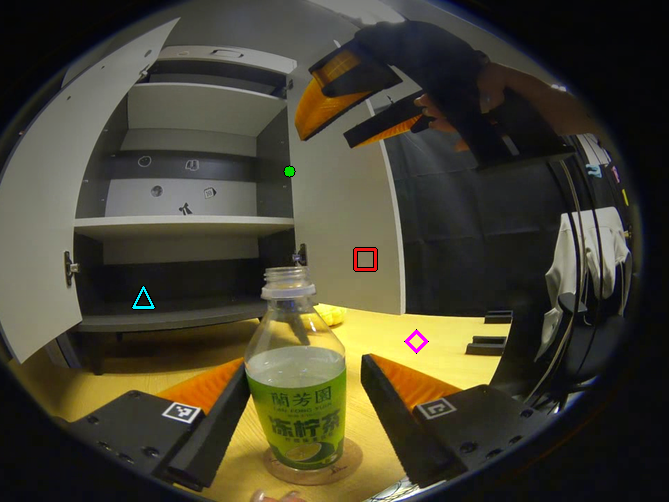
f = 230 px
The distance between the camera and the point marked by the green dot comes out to 505 mm.
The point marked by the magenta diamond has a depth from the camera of 443 mm.
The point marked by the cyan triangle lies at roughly 437 mm from the camera.
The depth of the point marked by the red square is 334 mm.
